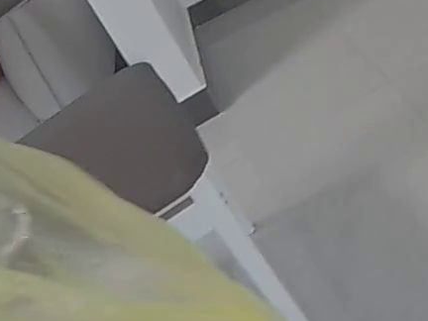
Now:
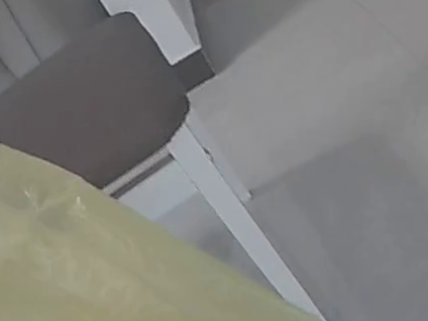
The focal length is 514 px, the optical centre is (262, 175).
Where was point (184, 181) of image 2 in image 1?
[202, 221]
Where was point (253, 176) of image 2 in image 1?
[256, 210]
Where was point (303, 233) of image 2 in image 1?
[303, 264]
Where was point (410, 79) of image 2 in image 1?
[403, 120]
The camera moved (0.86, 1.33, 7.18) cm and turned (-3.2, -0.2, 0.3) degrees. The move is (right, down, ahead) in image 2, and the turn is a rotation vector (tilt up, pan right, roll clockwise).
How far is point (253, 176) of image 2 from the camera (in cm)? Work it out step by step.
Same point in image 1: (256, 210)
Lens distortion: small
Without the rotation = (256, 210) rotated by (3.2, 0.2, -0.3) degrees = (258, 181)
Disparity in x = 258 - 253 = 5 px, too small to triangulate
Estimated depth: about 101.8 cm
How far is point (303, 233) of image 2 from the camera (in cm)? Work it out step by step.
Same point in image 1: (303, 264)
Lens distortion: small
Without the rotation = (303, 264) rotated by (3.2, 0.2, -0.3) degrees = (305, 234)
Disparity in x = 305 - 303 = 2 px, too small to triangulate
Estimated depth: about 86.1 cm
